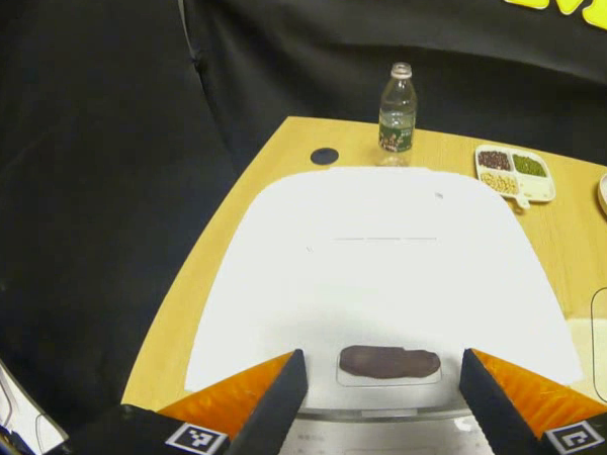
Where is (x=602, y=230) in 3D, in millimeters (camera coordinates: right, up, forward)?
(497, -6, 373)

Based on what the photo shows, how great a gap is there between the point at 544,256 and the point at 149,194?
87.7cm

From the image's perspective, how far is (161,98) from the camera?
2.282ft

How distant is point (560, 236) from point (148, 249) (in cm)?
95.2

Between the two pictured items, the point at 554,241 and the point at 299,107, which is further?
the point at 299,107

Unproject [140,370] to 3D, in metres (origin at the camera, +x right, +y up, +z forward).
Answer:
(-0.247, -0.219, 0.373)

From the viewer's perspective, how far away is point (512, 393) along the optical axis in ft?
0.294

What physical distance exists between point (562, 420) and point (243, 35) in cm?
88.4

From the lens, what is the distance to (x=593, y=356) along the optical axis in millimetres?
238

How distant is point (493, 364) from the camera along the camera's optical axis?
4.58 inches

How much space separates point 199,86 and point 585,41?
95.6 cm

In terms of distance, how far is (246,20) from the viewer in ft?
2.042

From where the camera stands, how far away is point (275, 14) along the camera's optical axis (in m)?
0.595

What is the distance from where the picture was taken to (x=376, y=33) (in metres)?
0.570

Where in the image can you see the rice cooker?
(374,272)

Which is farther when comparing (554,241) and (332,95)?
(332,95)

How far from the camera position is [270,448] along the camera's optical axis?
93 millimetres

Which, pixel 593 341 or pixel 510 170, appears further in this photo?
pixel 510 170
